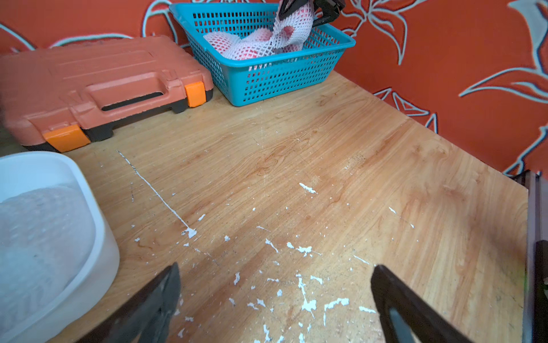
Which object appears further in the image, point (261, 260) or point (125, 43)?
point (125, 43)

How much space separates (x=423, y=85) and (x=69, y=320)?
2.429 ft

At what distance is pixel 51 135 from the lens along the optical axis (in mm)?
239

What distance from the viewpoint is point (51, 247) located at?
0.430ft

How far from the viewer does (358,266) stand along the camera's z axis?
0.797 ft

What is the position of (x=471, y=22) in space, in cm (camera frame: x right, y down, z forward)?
(41.5, -28.6, 40.8)

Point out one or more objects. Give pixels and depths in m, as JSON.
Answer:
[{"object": "desk", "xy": [326, 148], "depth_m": 0.368}]

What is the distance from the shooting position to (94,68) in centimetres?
30.4

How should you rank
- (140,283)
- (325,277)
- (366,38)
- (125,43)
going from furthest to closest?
(366,38) > (125,43) > (325,277) > (140,283)

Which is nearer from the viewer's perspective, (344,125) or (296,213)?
(296,213)

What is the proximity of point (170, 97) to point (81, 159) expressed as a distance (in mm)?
147

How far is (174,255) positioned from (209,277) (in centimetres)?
4.7

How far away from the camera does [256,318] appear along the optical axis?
7.68 inches

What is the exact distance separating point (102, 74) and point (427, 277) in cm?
54.1

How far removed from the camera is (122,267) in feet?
0.661

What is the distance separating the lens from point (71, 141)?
0.258 metres

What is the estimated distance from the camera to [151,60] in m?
0.346

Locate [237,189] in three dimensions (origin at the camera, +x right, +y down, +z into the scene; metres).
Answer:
(-0.059, 0.032, 0.282)
